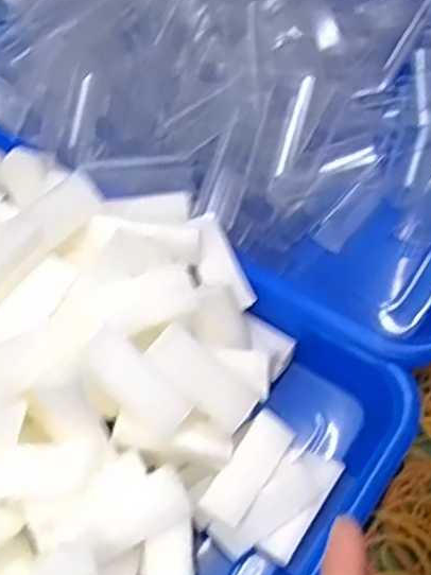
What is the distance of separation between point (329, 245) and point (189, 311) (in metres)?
0.109

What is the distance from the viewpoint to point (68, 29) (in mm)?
377

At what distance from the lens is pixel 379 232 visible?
1.185 feet

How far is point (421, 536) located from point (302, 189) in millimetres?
168

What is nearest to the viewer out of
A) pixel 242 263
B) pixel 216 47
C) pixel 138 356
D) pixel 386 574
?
pixel 138 356

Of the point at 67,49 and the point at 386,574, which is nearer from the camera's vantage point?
the point at 386,574

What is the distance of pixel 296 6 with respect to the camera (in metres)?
0.384

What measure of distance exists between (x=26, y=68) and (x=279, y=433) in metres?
0.237

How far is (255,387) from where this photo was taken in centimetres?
27.8

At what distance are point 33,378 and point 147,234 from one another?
2.94 inches

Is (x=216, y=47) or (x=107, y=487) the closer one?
(x=107, y=487)

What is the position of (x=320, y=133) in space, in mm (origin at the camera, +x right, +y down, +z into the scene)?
(51, -76, 347)

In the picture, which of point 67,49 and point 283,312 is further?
point 67,49

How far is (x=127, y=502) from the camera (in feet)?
0.865

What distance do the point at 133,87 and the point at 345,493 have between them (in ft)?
0.717

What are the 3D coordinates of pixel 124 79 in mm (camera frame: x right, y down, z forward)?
(-45, -104, 360)

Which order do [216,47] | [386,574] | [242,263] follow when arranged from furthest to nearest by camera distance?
[216,47] > [242,263] > [386,574]

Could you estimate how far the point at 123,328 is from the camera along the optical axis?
0.264 meters

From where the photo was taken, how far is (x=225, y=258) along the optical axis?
31.3 cm

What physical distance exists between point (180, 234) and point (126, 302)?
4.3 cm

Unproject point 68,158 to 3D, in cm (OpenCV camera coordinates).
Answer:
(-7.3, -6.4, 35.6)

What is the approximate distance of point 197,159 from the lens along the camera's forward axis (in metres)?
0.347

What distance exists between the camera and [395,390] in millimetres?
302
